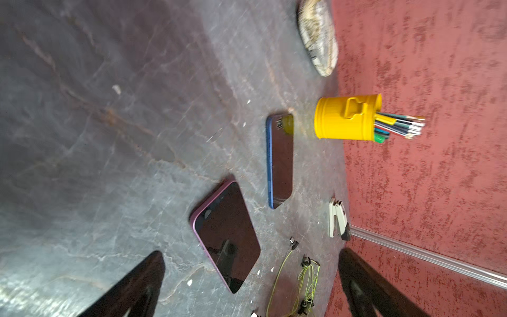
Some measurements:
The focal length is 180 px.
[request] In the approach direction, what's the distance between the fingertips and the pink-edged phone located at (220, 221)? Use inches. Round it.
[reply] around 4 inches
[request] Which way to the pink-edged phone located at (220, 221) from the tool tip, left or right?
[reply] left
